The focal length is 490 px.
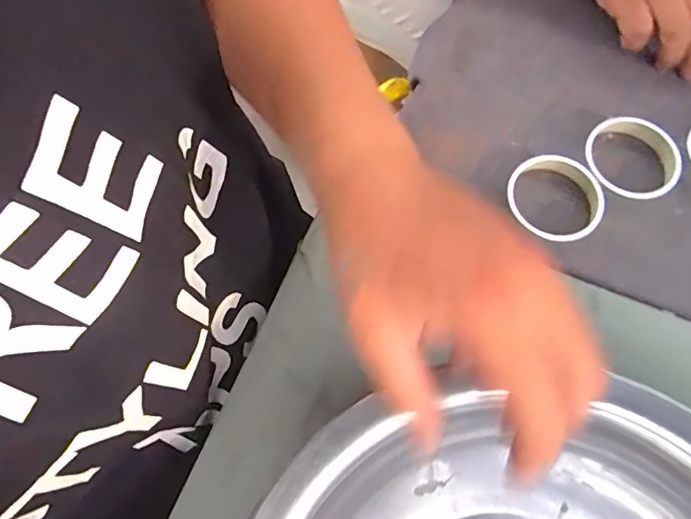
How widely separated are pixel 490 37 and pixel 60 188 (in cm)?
36.9

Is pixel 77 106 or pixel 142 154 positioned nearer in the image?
pixel 77 106

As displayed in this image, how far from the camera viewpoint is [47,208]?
179 mm

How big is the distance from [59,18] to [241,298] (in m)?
0.217

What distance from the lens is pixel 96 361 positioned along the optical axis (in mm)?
219

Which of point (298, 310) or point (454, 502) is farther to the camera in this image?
point (298, 310)

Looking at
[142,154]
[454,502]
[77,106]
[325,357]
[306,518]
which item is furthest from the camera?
[325,357]

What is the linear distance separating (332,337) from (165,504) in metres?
0.203

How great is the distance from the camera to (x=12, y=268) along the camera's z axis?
190 millimetres

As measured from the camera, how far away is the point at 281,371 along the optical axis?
13.21 inches

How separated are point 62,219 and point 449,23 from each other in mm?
374

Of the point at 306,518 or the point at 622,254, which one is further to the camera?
the point at 622,254

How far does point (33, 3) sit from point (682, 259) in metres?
0.400

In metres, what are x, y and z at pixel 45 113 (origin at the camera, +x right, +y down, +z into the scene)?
(-0.108, -0.053, 0.175)

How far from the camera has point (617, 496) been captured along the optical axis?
0.840ft

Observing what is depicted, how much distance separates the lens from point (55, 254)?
19.3 centimetres

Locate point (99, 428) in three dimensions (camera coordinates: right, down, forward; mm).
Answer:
(-121, 83, 239)

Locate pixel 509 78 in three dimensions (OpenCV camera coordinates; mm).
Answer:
(132, -146, 403)

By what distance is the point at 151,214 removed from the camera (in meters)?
0.226

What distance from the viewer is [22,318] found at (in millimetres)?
202

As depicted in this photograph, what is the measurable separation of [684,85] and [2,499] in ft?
1.684

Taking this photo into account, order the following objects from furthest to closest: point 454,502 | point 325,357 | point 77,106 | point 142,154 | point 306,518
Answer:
point 325,357 > point 454,502 > point 306,518 > point 142,154 > point 77,106

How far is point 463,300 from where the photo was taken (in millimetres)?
182
